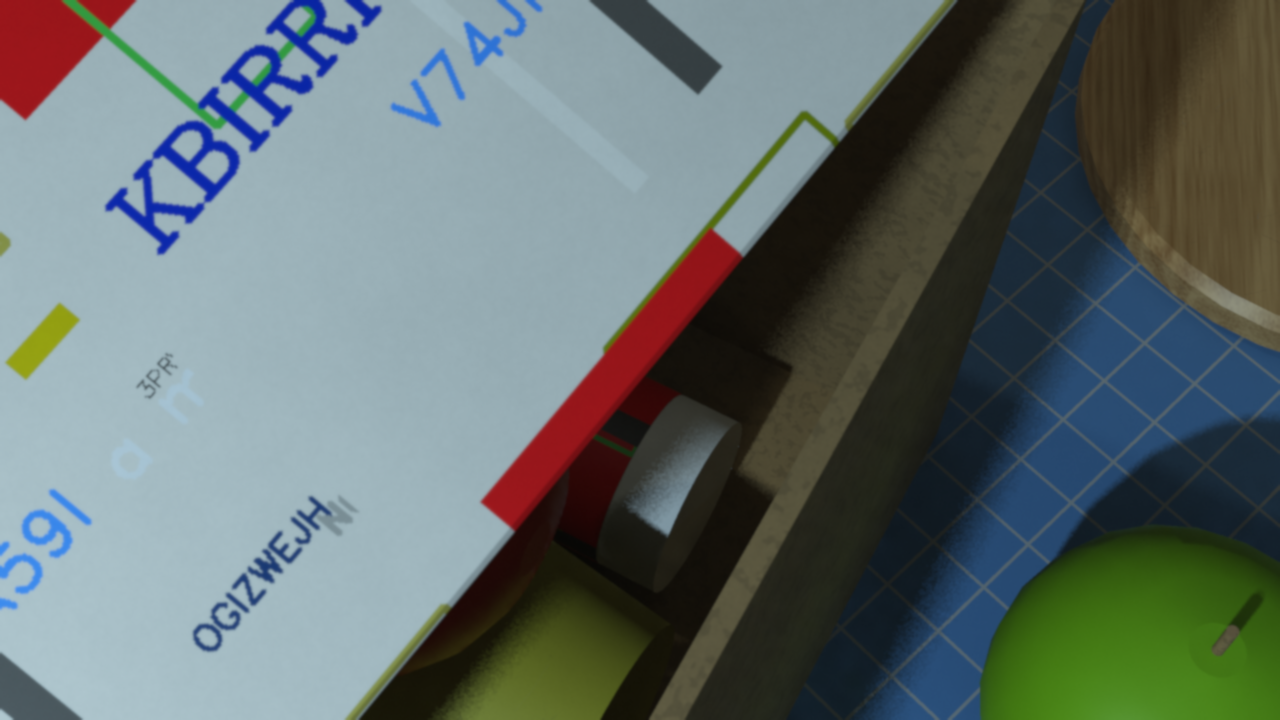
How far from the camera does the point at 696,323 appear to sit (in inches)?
19.14

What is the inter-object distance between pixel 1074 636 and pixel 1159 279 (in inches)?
5.84

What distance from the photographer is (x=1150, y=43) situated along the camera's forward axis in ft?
1.72

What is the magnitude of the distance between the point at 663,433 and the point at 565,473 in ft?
0.30

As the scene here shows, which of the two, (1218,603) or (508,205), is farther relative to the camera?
(1218,603)

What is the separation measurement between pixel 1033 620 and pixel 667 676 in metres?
0.09

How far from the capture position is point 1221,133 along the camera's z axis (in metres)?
0.51

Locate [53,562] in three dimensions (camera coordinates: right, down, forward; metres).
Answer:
(-0.071, 0.024, 0.226)

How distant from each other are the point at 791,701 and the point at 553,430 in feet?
0.69

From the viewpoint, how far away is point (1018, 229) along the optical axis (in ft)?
1.67

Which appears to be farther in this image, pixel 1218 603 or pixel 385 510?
pixel 1218 603

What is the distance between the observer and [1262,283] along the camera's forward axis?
48.5cm

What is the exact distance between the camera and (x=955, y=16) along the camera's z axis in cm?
34.6

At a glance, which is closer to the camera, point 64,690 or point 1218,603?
point 64,690

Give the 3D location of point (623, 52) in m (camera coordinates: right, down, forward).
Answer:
(-0.002, -0.040, 0.241)

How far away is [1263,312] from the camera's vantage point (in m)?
0.48

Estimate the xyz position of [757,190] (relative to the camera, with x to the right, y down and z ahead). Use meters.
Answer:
(0.015, -0.022, 0.242)

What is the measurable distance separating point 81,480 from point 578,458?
0.664 feet

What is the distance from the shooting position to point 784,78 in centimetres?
24.4

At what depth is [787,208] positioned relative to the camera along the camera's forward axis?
1.388 feet

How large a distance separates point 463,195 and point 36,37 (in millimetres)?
56
